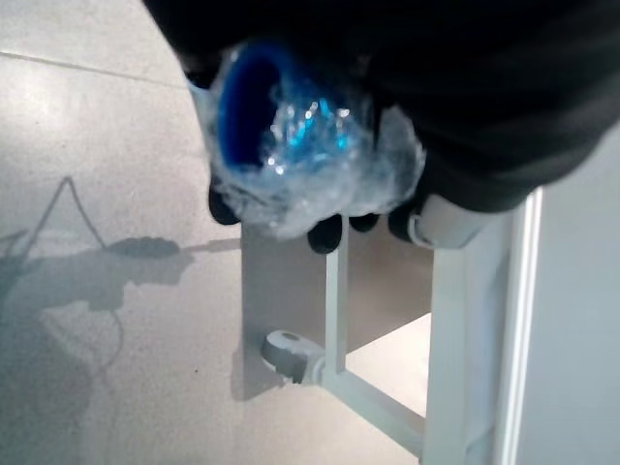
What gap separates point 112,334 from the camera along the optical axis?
0.513 meters

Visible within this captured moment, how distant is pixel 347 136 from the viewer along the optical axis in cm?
8.0

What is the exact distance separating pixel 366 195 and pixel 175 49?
2.71 inches

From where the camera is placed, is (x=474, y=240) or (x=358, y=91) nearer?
(x=358, y=91)

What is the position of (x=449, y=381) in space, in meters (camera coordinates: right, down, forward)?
(0.131, 0.131, 0.299)

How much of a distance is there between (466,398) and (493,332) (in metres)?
0.068

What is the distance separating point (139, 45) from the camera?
516mm

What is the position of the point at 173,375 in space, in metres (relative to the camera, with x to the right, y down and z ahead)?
(-0.271, 0.246, 0.585)

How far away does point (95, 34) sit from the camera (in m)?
0.478

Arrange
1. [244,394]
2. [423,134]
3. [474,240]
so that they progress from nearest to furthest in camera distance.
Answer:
1. [423,134]
2. [474,240]
3. [244,394]

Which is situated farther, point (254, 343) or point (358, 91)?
point (254, 343)

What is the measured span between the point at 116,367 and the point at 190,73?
586 millimetres

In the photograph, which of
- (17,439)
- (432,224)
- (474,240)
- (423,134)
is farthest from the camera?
(17,439)

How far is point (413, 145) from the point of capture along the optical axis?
0.091 meters

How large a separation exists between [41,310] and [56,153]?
0.234 metres

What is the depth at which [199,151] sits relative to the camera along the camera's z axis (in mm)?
587

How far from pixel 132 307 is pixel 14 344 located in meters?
0.153

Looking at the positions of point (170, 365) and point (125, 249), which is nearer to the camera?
point (125, 249)

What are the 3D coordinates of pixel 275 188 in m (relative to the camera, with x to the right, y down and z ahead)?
(-0.010, -0.015, 0.078)

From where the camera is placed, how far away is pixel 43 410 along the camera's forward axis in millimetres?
463

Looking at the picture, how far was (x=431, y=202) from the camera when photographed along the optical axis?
9.5 cm

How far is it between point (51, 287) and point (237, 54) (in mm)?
549

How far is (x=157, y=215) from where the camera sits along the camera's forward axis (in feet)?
1.782
